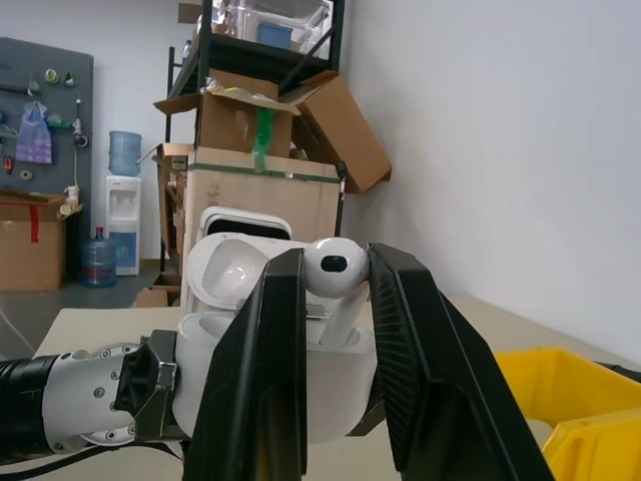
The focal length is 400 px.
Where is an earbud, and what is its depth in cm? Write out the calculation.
Position in the image: (337, 265)
Edges: (336, 237), (336, 298)
Size in pixels = 298 - 237 = 61 px
True size ≈ 1.5 cm
Depth = focal length × true size / size in pixels = 400 × 1.5 / 61 = 9.8 cm
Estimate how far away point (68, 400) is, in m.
0.23
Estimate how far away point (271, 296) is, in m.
0.07
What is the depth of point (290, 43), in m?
1.36
